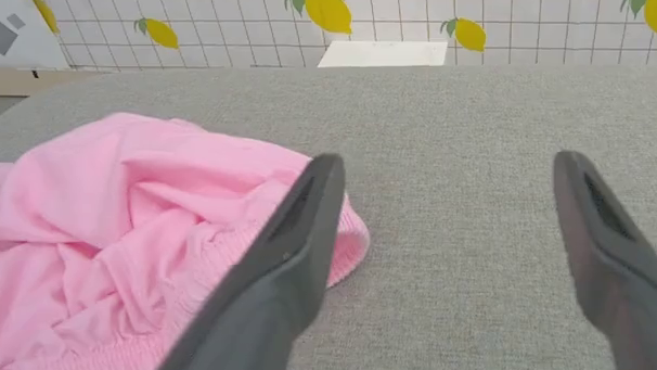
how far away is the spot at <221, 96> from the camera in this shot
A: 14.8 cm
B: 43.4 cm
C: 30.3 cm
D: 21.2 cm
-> B
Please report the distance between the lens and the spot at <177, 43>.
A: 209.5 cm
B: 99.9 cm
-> B
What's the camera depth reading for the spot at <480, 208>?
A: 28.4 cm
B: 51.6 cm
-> A
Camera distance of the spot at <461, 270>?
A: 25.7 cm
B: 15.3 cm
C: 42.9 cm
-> A
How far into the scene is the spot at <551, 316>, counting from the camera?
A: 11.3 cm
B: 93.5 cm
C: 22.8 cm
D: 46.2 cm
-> C
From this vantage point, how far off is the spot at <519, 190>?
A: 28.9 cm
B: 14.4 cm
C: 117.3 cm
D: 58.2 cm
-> A
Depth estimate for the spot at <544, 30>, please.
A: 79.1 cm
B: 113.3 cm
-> A
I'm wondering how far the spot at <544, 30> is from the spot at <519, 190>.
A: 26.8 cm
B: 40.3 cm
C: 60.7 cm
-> C
